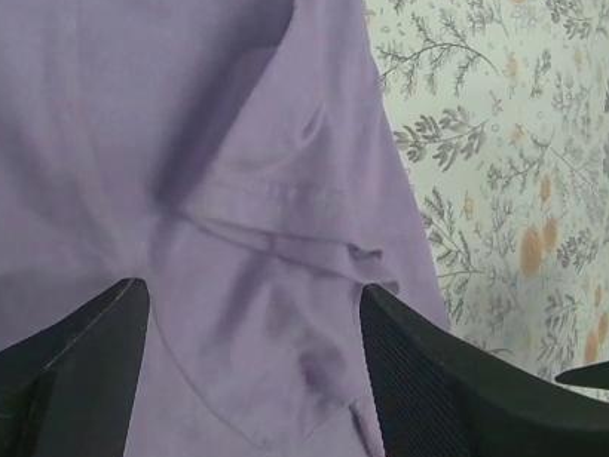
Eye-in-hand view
The real-world distance between the surface at column 437, row 356 and the surface at column 418, row 76 is approximately 26.1 cm.
The surface at column 28, row 392 is at a depth of 7.5 cm.
Seen from the camera, the surface at column 418, row 76 lies at a depth of 33.0 cm.
